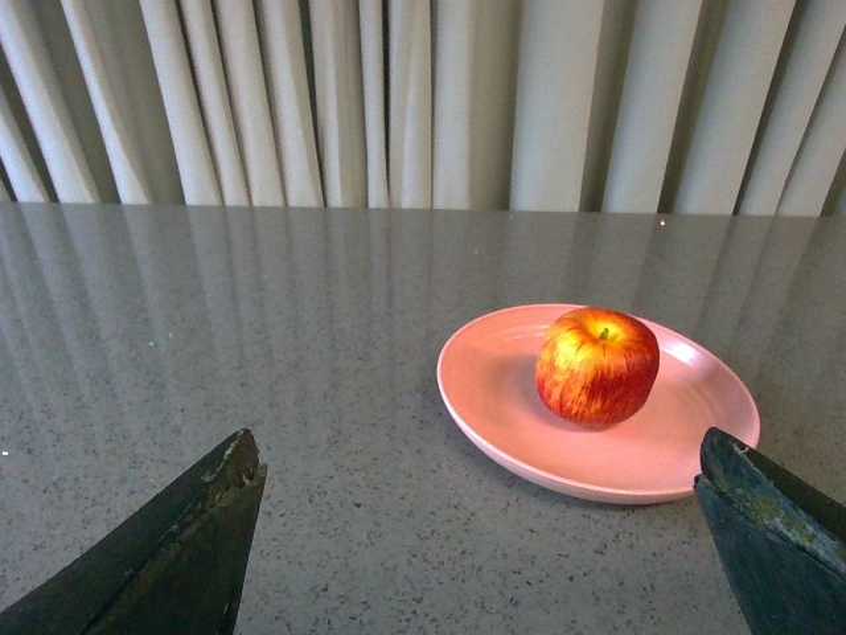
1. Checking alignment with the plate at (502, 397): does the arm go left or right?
Right.
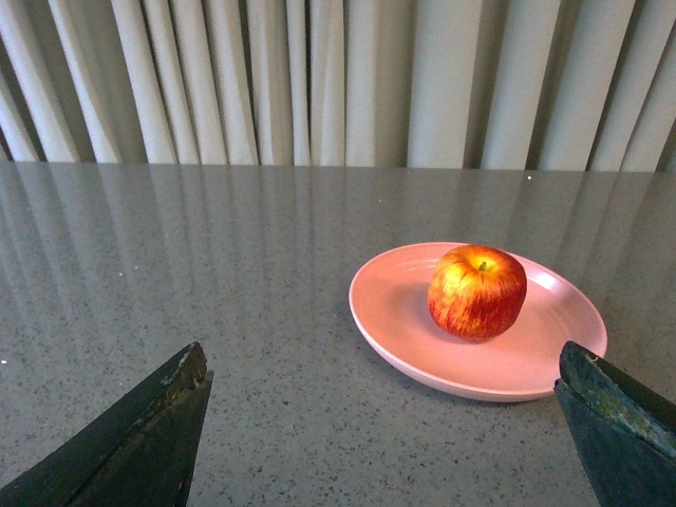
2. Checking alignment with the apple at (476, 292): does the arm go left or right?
Right.
